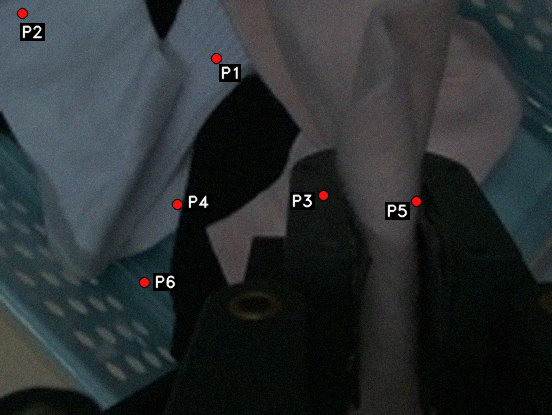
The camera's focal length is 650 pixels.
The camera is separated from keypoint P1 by 263 mm.
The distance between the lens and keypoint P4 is 275 mm.
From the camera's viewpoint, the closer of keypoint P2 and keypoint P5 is keypoint P5.
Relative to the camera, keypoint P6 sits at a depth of 290 mm.
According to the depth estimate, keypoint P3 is 92 mm from the camera.
